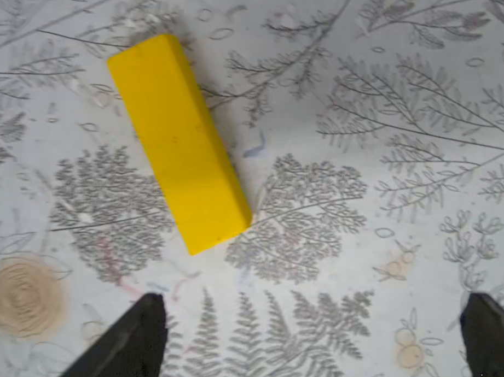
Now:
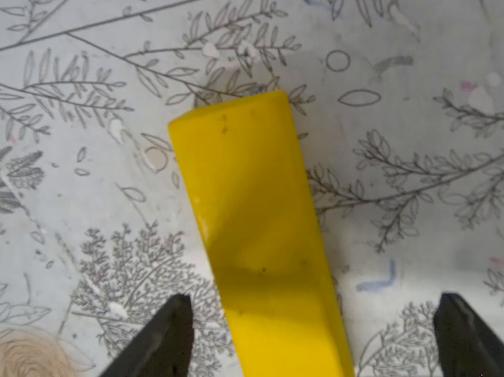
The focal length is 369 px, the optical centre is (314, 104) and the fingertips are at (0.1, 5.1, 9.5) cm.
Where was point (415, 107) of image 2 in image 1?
[253, 32]
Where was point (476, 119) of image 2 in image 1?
[287, 32]
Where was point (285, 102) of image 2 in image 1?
[177, 42]
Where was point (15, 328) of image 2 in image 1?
[7, 257]
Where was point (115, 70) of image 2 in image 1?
[71, 47]
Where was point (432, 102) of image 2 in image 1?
[261, 28]
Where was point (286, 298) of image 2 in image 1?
[196, 164]
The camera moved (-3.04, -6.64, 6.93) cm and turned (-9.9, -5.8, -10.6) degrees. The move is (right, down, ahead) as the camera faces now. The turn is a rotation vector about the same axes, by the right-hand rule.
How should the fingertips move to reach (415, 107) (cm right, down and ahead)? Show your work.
Same point in image 1: (253, 32)
Lens distortion: small
Without the rotation = (253, 32) rotated by (9.9, 5.8, 10.6) degrees = (309, -43)
Shift in y = -43 - 107 = -150 px
Pixels from centre = -43 - 104 = -147 px
Depth = (focal length * move down - pixels from centre * move ahead) / shift = (369 * (-6.64) - (-147) * 6.93) / (-150) = (-2450.16 - (-1018.71)) / (-150) = -1431.45 / (-150) = 9.5 cm
Right of the camera = (x - centre x) * depth / focal length = (415 - 314) * 9.5 / 369 = 2.6 cm
Down from the camera = (y - centre y) * depth / focal length = (107 - 104) * 9.5 / 369 = 0.1 cm
Offset = (right, down, depth) - fingertips = (2.6, 0.1, 9.5) - (0.1, 5.1, 9.5) = (2.5, -5.0, 0.0) cm
Between the fingers? no
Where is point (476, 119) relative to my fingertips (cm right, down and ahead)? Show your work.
Same point in image 1: (287, 32)
Lens distortion: small
Without the rotation = (287, 32) rotated by (9.9, 5.8, 10.6) degrees = (344, -37)
Shift in y = -37 - 119 = -156 px
Pixels from centre = -37 - 104 = -141 px
Depth = (focal length * move down - pixels from centre * move ahead) / shift = (369 * (-6.64) - (-141) * 6.93) / (-156) = (-2450.16 - (-977.13)) / (-156) = -1473.03 / (-156) = 9.4 cm
Right of the camera = (x - centre x) * depth / focal length = (476 - 314) * 9.4 / 369 = 4.1 cm
Down from the camera = (y - centre y) * depth / focal length = (119 - 104) * 9.4 / 369 = 0.4 cm
Offset = (right, down, depth) - fingertips = (4.1, 0.4, 9.4) - (0.1, 5.1, 9.5) = (4.0, -4.7, -0.1) cm
Between the fingers? no
